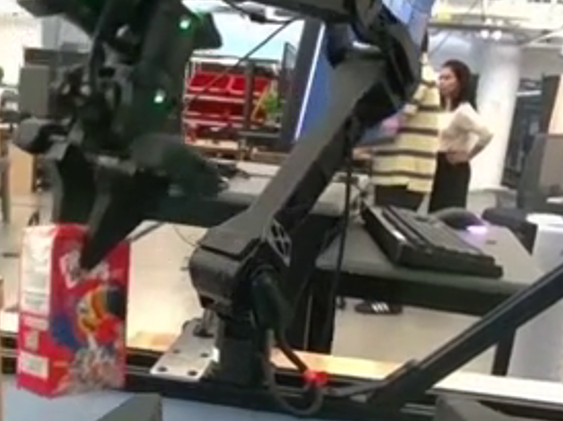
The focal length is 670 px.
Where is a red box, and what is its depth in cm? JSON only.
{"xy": [72, 339], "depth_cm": 48.8}
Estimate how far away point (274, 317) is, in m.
0.621
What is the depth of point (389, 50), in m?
0.621
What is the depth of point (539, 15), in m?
4.065
